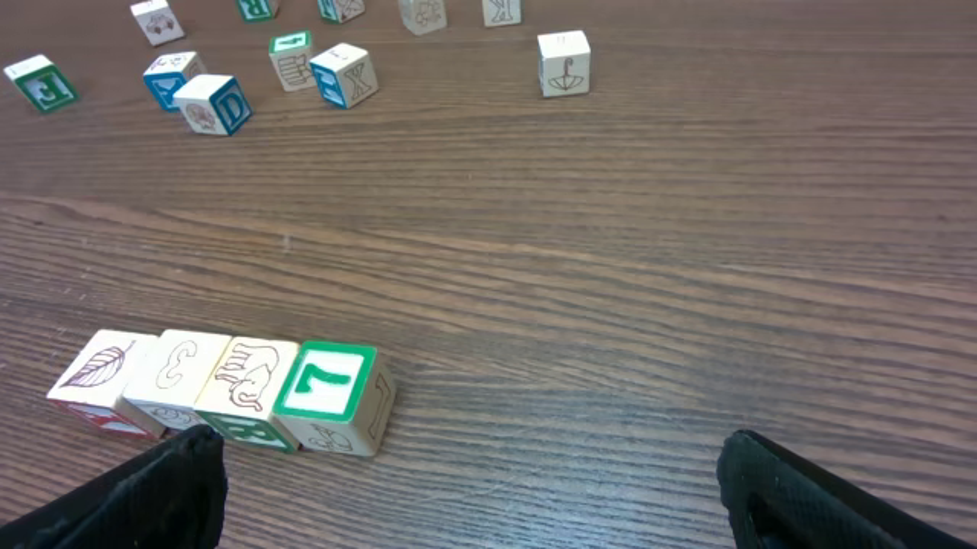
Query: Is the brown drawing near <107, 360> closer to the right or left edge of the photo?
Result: left
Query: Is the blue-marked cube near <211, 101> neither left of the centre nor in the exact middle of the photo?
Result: no
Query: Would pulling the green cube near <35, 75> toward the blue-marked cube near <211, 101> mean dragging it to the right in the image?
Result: yes
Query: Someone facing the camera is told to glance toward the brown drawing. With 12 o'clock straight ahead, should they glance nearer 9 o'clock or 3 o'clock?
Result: 3 o'clock
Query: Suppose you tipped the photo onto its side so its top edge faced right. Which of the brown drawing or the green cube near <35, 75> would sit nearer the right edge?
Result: the green cube
